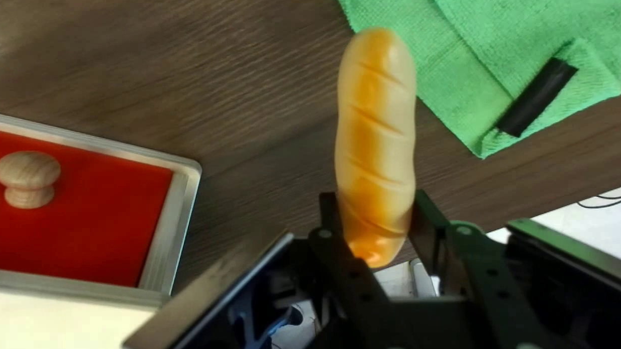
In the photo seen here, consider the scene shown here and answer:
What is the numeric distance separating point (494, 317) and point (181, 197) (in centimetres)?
18.2

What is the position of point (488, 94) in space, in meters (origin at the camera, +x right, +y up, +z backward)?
(0.105, 0.048, -0.217)

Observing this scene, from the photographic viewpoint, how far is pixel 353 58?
14.0cm

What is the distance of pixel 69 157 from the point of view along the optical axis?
212mm

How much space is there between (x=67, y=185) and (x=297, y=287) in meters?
0.149

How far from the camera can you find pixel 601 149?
256mm

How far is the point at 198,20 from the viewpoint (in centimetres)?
19.0

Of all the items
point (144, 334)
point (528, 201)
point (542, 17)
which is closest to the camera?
point (144, 334)

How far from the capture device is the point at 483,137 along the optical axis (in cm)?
23.4

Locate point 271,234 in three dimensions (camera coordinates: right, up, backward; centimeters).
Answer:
(-1.3, -2.0, -12.2)

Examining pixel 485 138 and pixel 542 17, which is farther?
pixel 485 138

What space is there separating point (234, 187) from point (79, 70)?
111mm

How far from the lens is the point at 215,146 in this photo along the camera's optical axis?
0.235m

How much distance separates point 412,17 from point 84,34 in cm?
16.7

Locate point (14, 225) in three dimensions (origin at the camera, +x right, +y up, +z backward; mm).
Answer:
(-135, -23, -171)

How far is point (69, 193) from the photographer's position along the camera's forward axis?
0.633 feet

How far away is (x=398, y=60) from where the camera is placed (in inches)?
5.32

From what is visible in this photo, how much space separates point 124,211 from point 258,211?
9.4cm

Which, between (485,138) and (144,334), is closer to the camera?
(144,334)

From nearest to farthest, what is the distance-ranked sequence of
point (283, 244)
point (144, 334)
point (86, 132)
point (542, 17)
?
1. point (144, 334)
2. point (283, 244)
3. point (542, 17)
4. point (86, 132)

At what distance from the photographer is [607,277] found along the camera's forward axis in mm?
99

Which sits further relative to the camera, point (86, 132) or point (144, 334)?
point (86, 132)

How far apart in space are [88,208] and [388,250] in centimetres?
15.2
